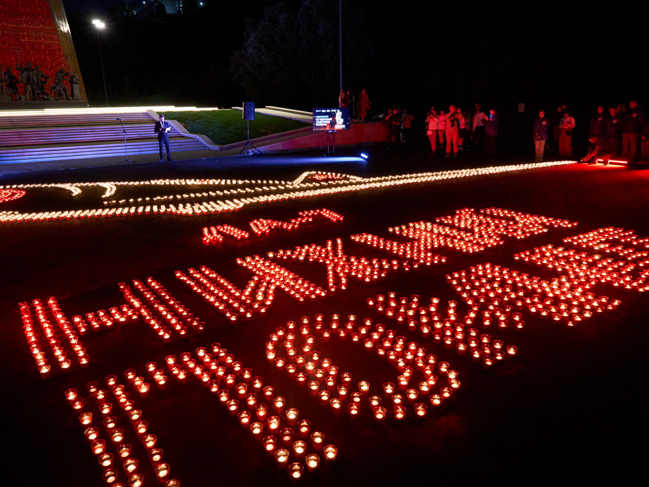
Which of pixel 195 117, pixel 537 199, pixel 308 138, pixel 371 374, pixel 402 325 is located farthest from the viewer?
pixel 195 117

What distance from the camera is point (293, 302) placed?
4.71 m

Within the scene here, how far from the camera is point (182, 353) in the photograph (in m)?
3.62

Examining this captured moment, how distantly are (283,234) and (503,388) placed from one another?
4.44 m

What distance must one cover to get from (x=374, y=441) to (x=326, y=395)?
0.49 metres

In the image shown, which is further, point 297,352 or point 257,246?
point 257,246

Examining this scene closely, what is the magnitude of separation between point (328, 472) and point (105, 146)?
772 inches

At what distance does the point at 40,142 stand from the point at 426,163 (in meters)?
15.5

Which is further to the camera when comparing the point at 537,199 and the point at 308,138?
the point at 308,138

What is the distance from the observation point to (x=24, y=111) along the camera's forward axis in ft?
85.0

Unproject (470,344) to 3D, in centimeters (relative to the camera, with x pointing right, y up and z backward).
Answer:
(115, -80, -377)

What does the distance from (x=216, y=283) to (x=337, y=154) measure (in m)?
13.8

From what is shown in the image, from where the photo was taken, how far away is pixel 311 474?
2.54 meters

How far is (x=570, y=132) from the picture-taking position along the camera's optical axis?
49.8 feet

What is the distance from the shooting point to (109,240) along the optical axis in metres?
6.99

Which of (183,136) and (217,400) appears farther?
(183,136)

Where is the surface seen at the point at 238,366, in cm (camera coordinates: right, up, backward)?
(-63, -91, -350)

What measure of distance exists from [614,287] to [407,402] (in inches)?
121

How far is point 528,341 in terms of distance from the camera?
3881 mm

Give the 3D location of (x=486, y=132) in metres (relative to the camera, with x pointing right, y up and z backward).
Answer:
(5.44, 3.74, -16.14)

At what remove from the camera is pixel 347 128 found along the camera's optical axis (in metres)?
17.7

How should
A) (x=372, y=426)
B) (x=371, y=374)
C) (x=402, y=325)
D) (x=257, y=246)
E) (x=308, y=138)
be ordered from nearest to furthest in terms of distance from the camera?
1. (x=372, y=426)
2. (x=371, y=374)
3. (x=402, y=325)
4. (x=257, y=246)
5. (x=308, y=138)

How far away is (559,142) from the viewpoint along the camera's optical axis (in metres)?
15.5
